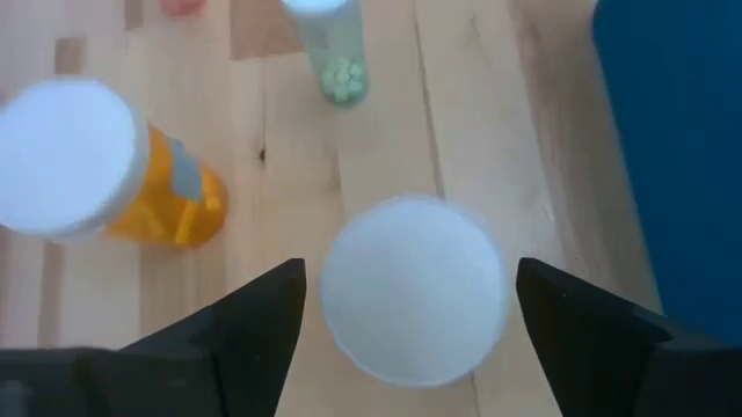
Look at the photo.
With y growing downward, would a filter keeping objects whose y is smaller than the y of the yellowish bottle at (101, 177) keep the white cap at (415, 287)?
no

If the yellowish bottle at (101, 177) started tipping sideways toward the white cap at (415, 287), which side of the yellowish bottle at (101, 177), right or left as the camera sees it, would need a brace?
right

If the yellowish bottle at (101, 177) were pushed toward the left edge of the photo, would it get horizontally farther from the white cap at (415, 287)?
yes

